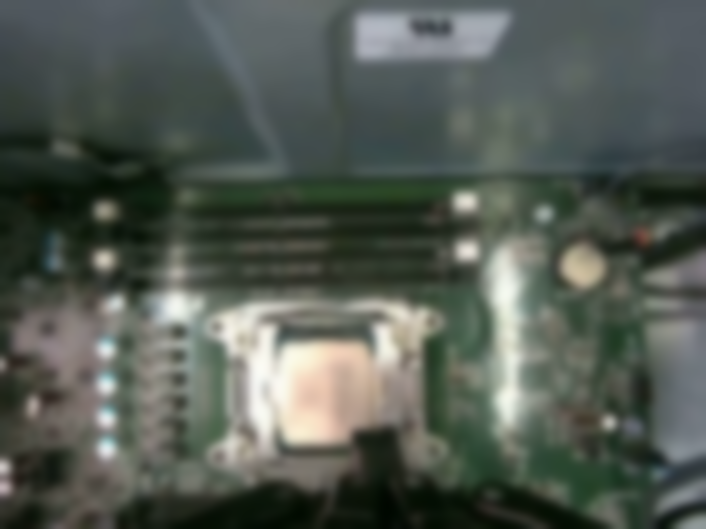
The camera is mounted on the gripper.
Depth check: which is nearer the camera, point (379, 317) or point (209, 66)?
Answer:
point (209, 66)
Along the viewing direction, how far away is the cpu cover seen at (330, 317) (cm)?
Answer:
19.5 centimetres
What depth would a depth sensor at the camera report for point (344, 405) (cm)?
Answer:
18.8 centimetres
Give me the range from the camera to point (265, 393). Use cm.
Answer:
18.9 centimetres
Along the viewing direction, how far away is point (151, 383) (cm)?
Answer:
18.8 centimetres
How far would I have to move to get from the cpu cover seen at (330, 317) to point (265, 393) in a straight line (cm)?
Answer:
4.2 centimetres
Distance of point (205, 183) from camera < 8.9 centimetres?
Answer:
no
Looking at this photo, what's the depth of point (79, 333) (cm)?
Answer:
19.5 centimetres
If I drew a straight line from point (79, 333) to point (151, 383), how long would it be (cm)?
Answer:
4.1 centimetres
